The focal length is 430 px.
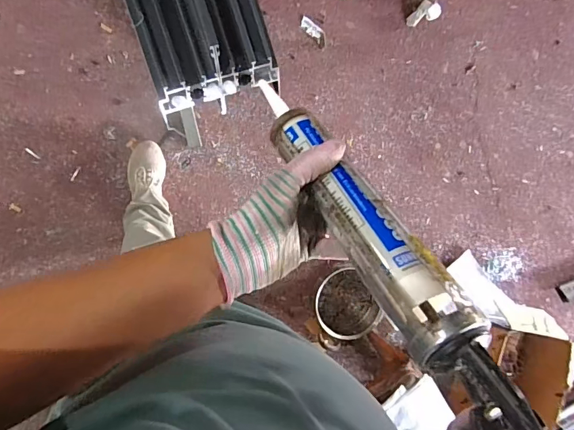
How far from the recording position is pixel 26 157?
122.4cm

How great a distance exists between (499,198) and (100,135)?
1393mm

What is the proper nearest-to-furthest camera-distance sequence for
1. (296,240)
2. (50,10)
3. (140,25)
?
(296,240) → (140,25) → (50,10)

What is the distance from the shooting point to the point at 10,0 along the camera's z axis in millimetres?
1155

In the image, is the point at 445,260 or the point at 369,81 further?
the point at 445,260

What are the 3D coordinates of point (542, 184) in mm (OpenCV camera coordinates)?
(942, -116, 1654)

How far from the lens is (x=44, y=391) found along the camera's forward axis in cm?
31.4

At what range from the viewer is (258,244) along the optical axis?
0.347 m

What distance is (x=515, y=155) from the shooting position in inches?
63.23

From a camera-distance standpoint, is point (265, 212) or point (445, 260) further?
point (445, 260)

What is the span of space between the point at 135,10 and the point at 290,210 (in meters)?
0.276

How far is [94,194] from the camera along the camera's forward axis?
4.234ft

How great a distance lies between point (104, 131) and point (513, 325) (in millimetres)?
1480

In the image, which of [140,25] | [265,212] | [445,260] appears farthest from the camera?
[445,260]

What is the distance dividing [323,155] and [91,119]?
1.115 meters

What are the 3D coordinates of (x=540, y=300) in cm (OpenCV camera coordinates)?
(93.9, 31.3, 169.1)

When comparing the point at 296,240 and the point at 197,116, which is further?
the point at 197,116

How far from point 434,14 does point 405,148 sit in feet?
1.499

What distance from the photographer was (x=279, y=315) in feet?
4.922

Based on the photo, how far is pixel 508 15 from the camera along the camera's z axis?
5.045 feet

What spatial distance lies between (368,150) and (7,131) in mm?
1121

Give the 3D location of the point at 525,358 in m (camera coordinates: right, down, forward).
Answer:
(0.833, 0.500, 1.612)

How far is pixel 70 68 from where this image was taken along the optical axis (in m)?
1.220
